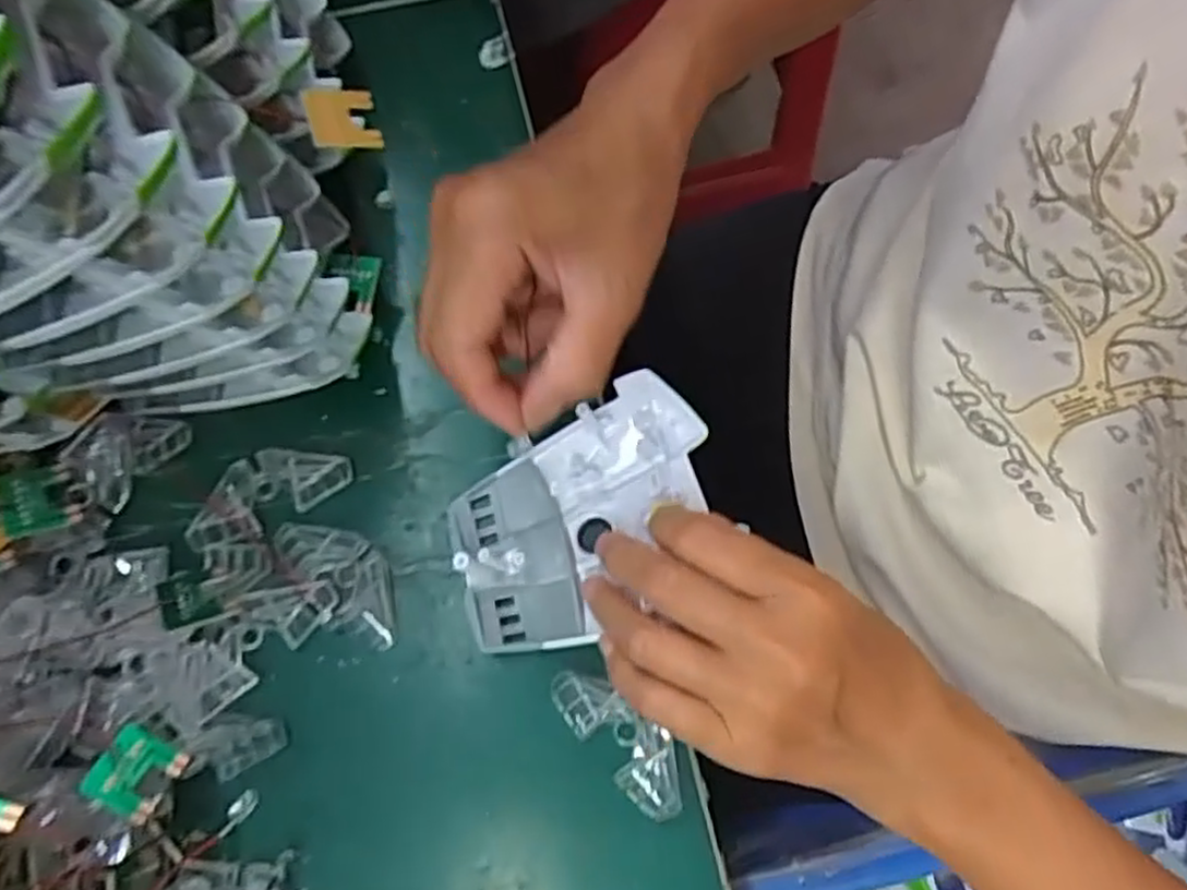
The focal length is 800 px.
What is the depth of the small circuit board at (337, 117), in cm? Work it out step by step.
Edge pixels: (302, 105), (374, 105)
True size ≈ 2.7 cm
Size in the image = 374 - 302 = 72 px
Depth = focal length × true size / size in the image = 800 × 2.7 / 72 = 30.0 cm
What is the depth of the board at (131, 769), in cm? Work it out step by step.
Edge pixels: (162, 737), (106, 810)
True size ≈ 3.2 cm
Size in the image = √((162 - 106)² + (810 - 737)²) = 92 px
Depth = focal length × true size / size in the image = 800 × 3.2 / 92 = 27.8 cm
